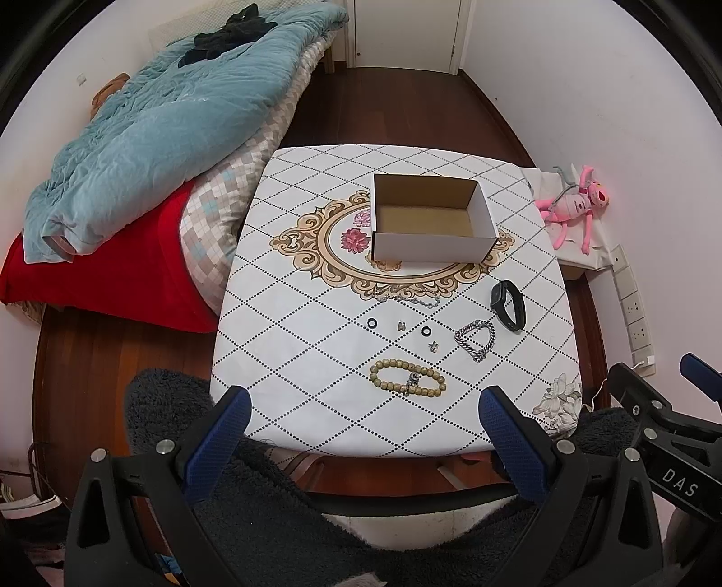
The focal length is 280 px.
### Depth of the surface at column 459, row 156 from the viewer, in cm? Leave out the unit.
50.9

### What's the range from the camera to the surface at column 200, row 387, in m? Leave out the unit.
0.306

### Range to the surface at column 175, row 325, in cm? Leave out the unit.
58.8

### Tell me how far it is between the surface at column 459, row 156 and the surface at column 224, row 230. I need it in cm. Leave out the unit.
49.8

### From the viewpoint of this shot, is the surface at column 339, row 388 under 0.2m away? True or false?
false

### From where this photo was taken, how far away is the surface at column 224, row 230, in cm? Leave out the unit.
44.0

